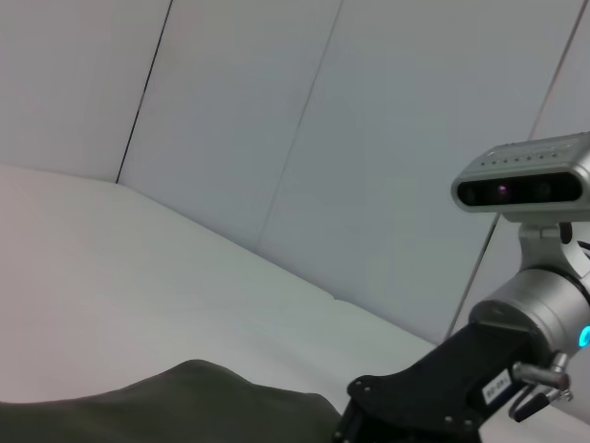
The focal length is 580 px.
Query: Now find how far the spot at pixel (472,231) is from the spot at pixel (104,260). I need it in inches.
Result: 20.8
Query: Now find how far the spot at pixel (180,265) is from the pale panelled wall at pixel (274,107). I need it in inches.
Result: 15.3
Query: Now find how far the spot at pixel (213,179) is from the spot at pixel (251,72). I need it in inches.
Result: 8.5
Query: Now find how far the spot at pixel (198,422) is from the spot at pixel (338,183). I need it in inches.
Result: 24.7
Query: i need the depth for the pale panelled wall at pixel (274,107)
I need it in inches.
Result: 42.0
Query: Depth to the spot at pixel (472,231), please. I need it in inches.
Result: 34.7
